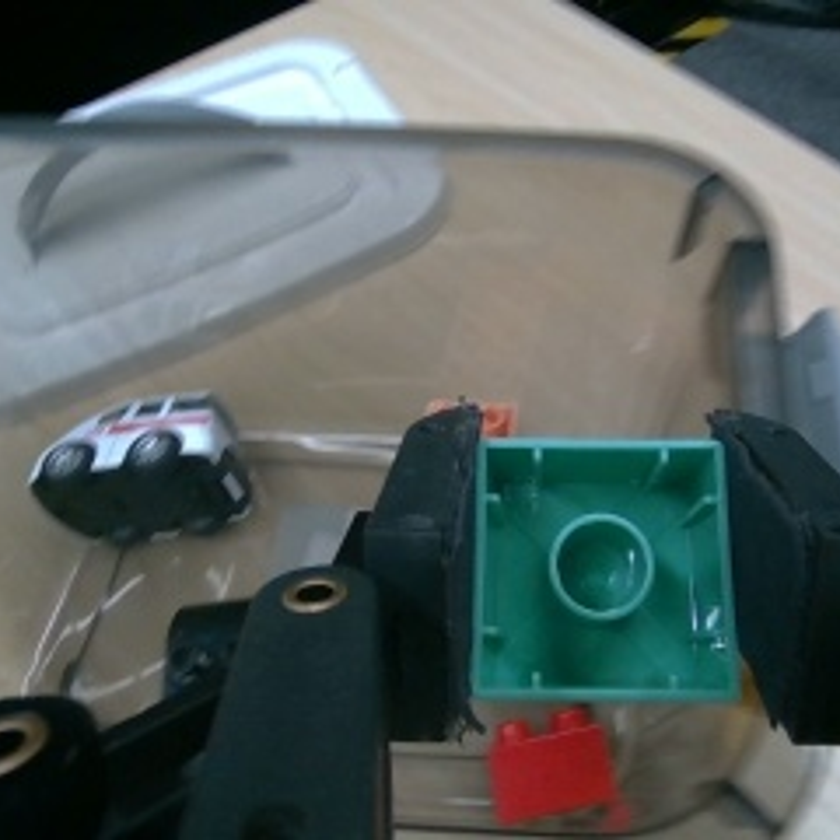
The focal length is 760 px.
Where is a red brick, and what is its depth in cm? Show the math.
Location: (551, 768)
Endpoints: (491, 773), (609, 756)
Apparent size = sqrt((609 - 491)**2 + (773 - 756)**2) = 119 px
True size ~ 3.0 cm
Depth = focal length * true size / apparent size = 760 * 3.0 / 119 = 19.2 cm
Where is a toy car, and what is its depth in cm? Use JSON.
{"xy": [141, 463], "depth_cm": 23.6}
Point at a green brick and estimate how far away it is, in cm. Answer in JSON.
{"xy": [600, 572], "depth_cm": 9.5}
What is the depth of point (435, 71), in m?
0.417
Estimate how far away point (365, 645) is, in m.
0.061
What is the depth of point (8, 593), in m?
0.267
